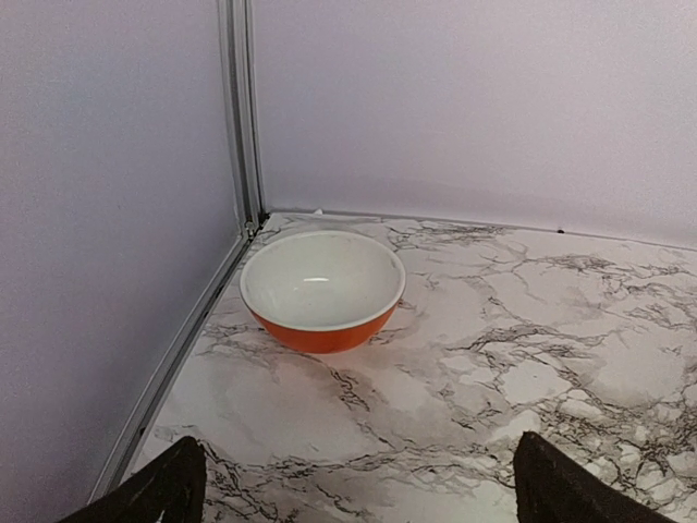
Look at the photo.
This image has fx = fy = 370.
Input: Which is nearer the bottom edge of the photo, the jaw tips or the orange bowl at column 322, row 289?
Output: the jaw tips
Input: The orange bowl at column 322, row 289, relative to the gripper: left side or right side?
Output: left
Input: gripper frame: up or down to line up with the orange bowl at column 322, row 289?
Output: down
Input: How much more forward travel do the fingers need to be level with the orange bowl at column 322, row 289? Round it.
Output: around 8 in
